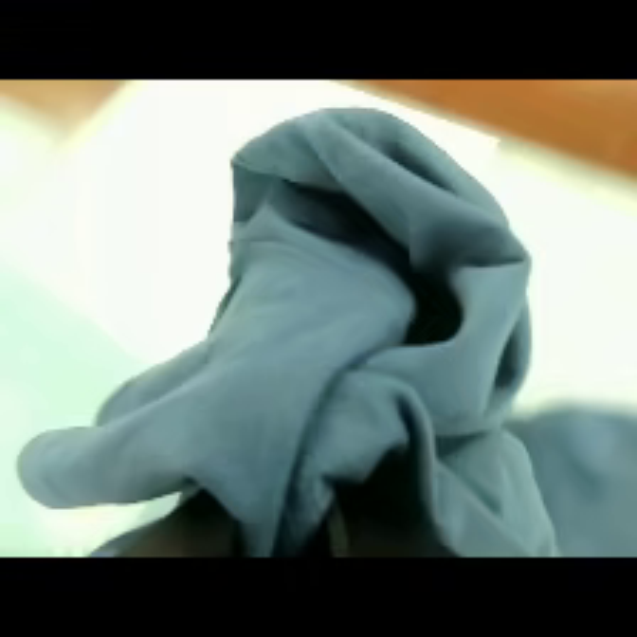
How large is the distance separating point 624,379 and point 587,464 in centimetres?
7.2

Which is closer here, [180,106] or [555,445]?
[555,445]

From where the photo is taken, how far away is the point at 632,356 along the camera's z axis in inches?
18.39

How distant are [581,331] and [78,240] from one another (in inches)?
17.51

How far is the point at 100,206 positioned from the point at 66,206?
3.9cm

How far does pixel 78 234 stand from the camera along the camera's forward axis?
62.2 cm

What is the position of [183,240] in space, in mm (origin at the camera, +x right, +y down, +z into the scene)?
(-84, -103, 588)

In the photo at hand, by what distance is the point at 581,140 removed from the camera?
54.6cm

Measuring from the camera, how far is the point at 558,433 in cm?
44.9

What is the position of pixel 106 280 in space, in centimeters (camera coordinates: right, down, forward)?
(-15.3, -6.7, 58.7)

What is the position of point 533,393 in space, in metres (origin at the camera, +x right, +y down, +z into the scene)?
(0.186, 0.028, 0.473)

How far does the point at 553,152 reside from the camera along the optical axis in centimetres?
55.1

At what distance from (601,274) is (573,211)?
0.196ft

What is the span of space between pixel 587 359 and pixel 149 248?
373 mm

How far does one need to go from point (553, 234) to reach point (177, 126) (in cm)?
36.4

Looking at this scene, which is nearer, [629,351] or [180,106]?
[629,351]

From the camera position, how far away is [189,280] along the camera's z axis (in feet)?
1.86

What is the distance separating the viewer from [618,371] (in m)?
0.47

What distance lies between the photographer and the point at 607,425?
0.45 m

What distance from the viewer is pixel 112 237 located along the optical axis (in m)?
0.61
